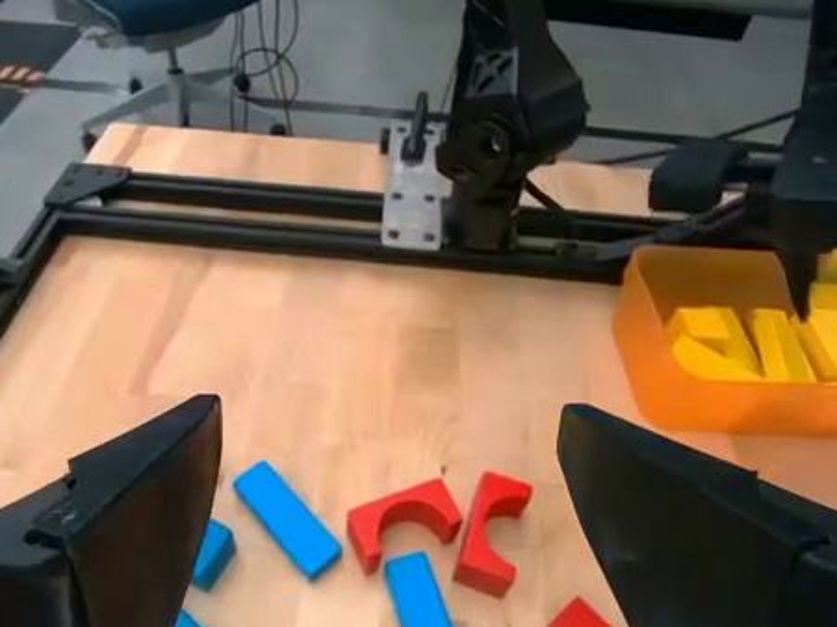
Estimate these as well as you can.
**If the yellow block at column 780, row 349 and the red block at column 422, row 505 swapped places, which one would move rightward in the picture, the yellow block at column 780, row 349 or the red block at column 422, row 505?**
The red block

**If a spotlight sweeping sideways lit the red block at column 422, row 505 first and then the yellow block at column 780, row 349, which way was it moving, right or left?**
Right

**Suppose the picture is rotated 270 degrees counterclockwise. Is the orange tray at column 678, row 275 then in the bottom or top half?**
Bottom

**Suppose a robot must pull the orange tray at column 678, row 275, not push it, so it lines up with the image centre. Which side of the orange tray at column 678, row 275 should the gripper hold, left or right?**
Left

